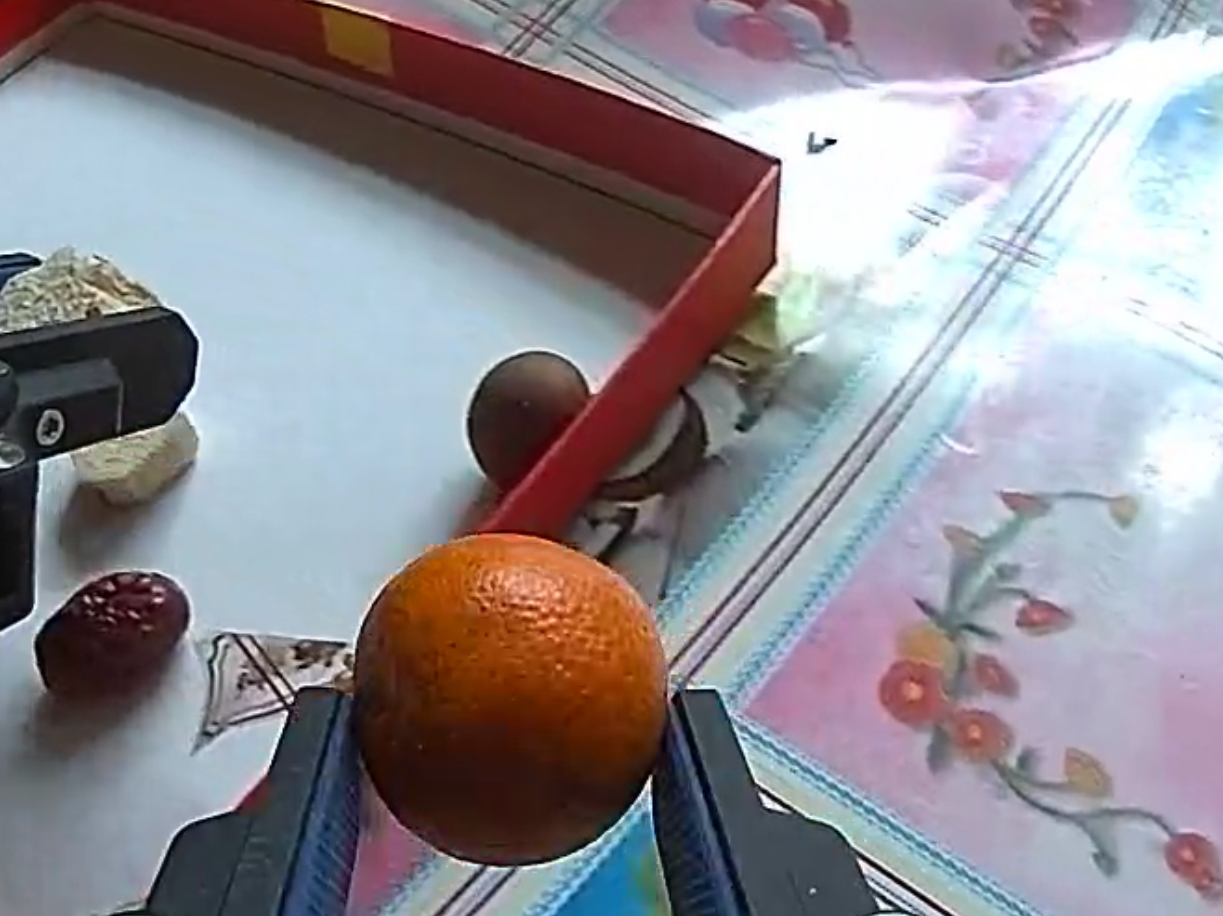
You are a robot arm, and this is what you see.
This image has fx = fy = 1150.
If this photo is mirrored horizontally, which side of the brown fruit at (121,623) will the orange at (502,656) be on, left or right?
Answer: Left
To wedge a folded napkin into the gap between the orange at (502,656) and the brown fruit at (121,623), which side of the orange at (502,656) should it go against, from the camera's view: right or left?
Answer: Left
